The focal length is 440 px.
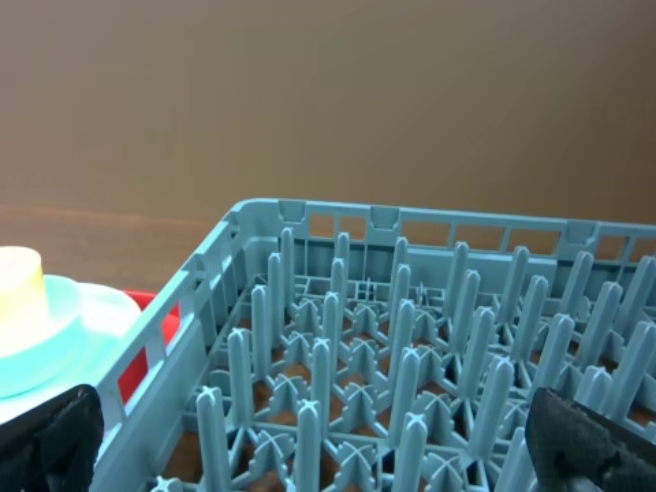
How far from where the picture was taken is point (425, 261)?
455mm

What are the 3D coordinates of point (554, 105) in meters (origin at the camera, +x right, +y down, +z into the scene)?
(0.270, -0.168, 0.534)

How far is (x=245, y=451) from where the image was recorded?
0.292 m

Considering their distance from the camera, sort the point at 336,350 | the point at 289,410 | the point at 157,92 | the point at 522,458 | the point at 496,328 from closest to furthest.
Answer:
the point at 522,458, the point at 289,410, the point at 336,350, the point at 496,328, the point at 157,92

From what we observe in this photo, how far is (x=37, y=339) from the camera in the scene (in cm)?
31.2

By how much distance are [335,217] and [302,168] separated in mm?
181

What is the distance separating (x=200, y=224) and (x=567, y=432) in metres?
0.613

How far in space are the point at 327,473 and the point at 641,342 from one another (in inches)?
9.29

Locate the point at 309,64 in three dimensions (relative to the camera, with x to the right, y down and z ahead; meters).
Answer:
(-0.023, -0.225, 0.549)

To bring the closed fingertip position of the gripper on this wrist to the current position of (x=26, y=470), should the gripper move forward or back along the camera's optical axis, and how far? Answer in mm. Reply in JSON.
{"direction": "back", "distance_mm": 25}

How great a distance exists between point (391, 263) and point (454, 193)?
0.627 feet

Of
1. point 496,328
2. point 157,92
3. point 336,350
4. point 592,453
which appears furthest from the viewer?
point 157,92

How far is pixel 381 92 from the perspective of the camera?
55.2cm

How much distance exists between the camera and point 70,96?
60.6cm

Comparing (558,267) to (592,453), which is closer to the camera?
(592,453)

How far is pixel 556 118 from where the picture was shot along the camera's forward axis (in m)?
0.540

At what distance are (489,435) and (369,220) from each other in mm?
228

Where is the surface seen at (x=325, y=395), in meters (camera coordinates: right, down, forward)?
(-0.002, 0.102, 0.303)

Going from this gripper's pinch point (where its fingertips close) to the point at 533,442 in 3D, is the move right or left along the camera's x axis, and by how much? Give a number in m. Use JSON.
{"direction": "right", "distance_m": 0.046}

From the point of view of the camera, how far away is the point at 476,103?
21.42 inches

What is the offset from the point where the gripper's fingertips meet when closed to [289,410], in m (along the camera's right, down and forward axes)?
(-0.026, 0.088, 0.235)

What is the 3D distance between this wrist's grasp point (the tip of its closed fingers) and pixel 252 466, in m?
0.207

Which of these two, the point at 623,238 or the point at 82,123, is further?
the point at 82,123

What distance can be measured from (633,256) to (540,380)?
190 mm

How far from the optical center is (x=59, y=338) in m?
0.325

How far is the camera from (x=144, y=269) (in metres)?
0.523

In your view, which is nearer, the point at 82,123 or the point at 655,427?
the point at 655,427
